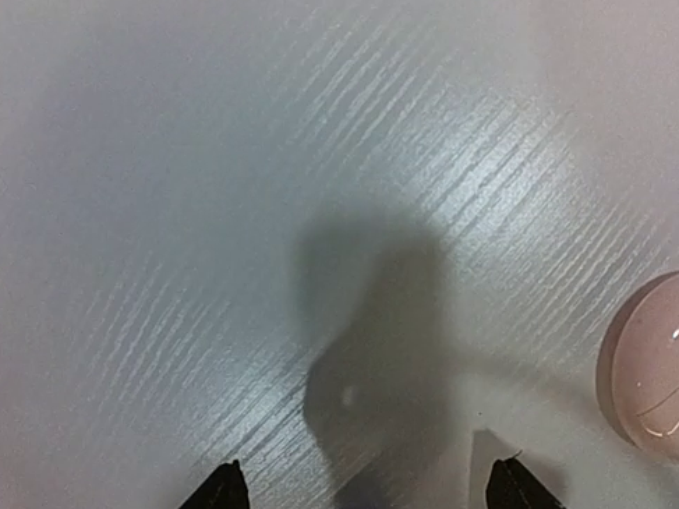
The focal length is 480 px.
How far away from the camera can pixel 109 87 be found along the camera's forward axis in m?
0.130

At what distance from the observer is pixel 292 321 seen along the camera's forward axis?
12.1 cm

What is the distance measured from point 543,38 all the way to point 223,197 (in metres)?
0.094

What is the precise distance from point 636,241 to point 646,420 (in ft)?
0.147

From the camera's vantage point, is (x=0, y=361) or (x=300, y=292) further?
(x=0, y=361)

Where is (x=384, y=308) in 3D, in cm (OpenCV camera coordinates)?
(1.1, 1.3, 11.7)

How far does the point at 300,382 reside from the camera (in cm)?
12.1

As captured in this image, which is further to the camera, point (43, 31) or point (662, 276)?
point (43, 31)

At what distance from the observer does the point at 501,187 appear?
4.33 inches

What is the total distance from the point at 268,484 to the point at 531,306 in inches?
3.43

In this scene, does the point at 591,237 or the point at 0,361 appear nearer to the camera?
the point at 591,237

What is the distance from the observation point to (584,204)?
0.106 metres

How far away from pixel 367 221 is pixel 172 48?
0.254ft

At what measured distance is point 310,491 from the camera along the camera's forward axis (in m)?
0.122

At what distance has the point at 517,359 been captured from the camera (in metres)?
0.111

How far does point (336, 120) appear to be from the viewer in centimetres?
11.7

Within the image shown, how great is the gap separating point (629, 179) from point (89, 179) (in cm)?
15.3

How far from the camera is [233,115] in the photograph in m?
0.122

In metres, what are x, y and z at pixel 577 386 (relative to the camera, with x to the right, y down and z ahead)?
(0.061, 0.034, 0.108)

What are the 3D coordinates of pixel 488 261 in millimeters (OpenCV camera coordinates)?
(36, 2, 111)

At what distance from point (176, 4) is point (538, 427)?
0.158 m
